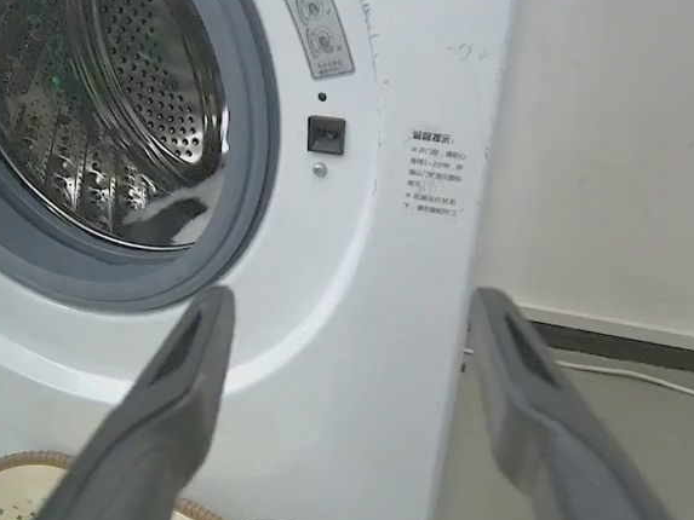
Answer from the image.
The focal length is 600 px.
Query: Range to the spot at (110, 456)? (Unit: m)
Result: 0.07 m
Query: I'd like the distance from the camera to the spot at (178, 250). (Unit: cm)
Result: 51 cm
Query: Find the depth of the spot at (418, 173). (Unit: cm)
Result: 33 cm
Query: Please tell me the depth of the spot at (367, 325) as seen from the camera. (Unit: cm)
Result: 38 cm
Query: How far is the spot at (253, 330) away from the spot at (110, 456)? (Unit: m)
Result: 0.36 m
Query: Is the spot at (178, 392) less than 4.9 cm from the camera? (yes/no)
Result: no
